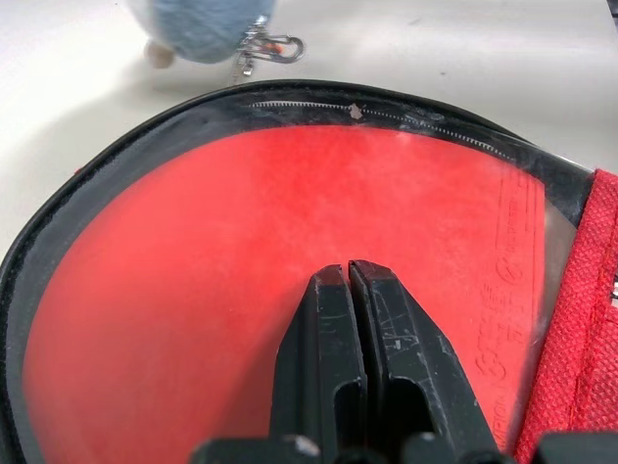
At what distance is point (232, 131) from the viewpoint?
0.140 metres

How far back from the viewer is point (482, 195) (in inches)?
5.01

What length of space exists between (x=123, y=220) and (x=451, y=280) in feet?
0.327

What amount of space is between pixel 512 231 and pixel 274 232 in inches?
2.92

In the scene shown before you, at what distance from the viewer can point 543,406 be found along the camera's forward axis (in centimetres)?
8.8

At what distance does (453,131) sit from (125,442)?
138mm

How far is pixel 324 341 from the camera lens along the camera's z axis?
0.219 feet

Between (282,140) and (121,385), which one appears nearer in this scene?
(121,385)

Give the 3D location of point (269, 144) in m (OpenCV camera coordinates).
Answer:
(-0.014, -0.031, 0.138)

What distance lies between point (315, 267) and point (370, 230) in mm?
22

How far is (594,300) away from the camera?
0.103 meters

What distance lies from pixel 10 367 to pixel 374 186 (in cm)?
11.2

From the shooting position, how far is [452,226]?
12.1cm

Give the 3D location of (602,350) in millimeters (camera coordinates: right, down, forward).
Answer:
(73, 30, 95)

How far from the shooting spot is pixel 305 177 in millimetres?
131

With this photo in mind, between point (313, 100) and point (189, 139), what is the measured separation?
1.90 inches

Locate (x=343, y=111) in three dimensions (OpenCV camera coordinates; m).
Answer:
(0.013, -0.045, 0.145)

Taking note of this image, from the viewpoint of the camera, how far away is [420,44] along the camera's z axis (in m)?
0.204

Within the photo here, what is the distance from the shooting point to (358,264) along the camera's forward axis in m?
0.100

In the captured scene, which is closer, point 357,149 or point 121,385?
point 121,385

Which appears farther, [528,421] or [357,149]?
[357,149]
